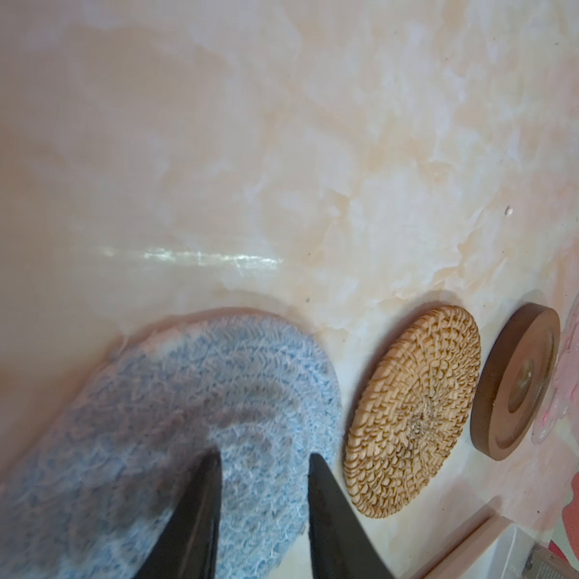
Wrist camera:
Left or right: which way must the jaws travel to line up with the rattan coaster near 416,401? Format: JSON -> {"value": "right"}
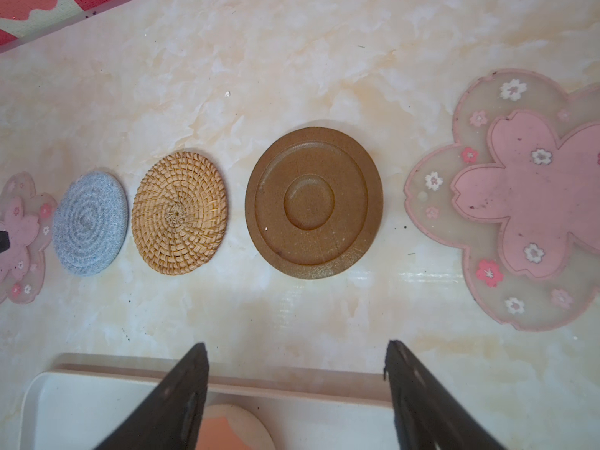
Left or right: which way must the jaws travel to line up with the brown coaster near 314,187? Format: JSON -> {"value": "right"}
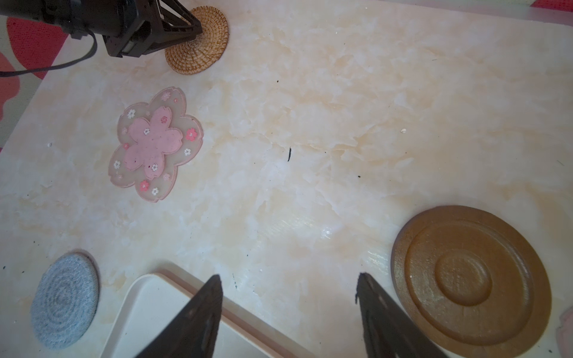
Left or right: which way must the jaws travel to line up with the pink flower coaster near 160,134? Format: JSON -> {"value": "left"}
